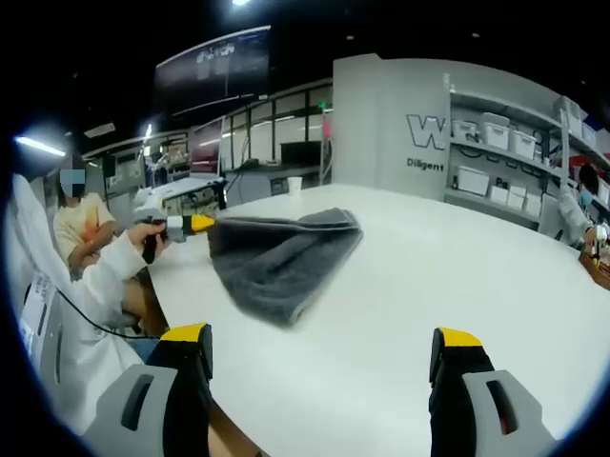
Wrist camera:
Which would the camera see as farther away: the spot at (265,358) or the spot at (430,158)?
spot at (430,158)

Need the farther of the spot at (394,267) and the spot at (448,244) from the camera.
spot at (448,244)

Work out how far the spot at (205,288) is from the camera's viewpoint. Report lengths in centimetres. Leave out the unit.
31.0

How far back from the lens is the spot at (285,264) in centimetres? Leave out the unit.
36.4

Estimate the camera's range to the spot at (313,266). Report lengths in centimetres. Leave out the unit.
36.0

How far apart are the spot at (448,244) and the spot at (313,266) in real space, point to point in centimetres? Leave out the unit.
39.6

